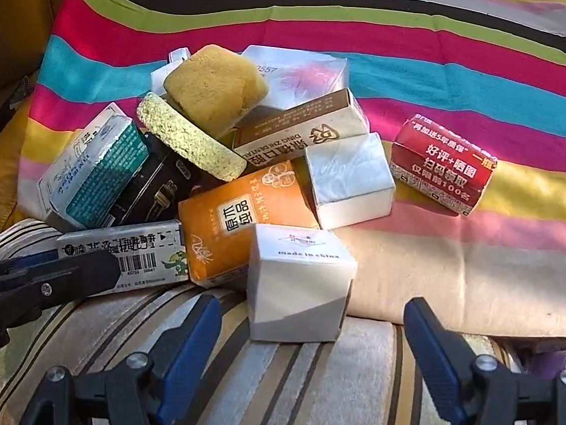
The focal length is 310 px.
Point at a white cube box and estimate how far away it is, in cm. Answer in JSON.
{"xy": [301, 284], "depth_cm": 11.9}
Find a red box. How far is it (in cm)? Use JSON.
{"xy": [443, 165], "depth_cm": 15.0}
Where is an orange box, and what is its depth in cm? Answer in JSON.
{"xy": [248, 216], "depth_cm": 16.2}
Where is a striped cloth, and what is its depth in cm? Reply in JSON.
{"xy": [511, 69], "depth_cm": 23.9}
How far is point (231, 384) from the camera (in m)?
0.104
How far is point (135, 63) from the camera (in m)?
0.305
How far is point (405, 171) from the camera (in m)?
0.174
